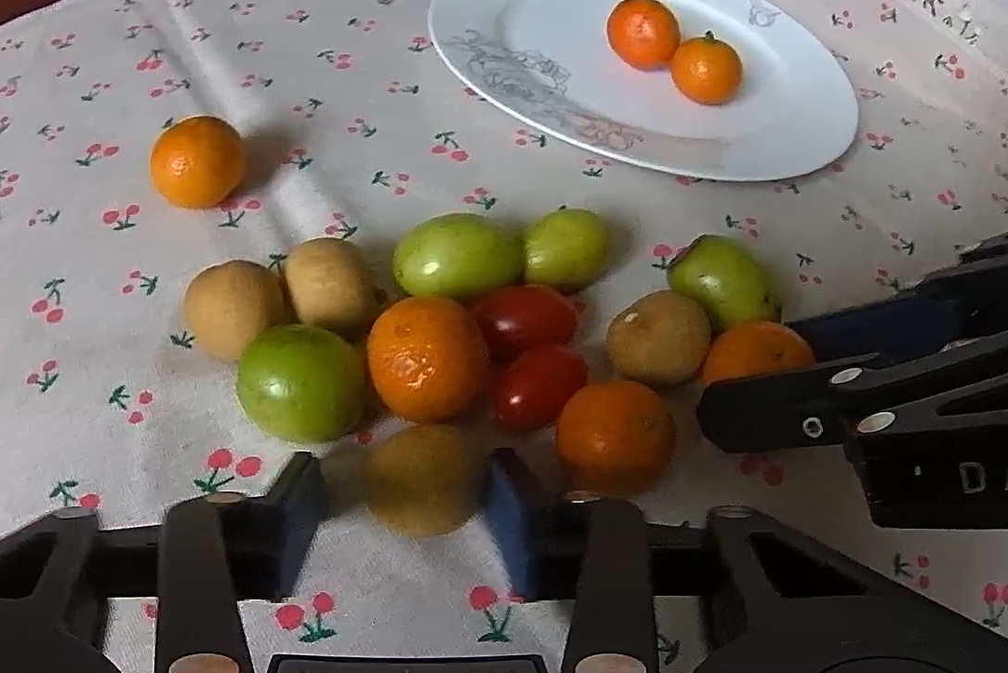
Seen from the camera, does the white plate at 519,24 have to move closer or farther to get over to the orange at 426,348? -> Closer
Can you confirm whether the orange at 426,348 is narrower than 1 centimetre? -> No
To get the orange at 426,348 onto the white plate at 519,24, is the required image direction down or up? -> Up
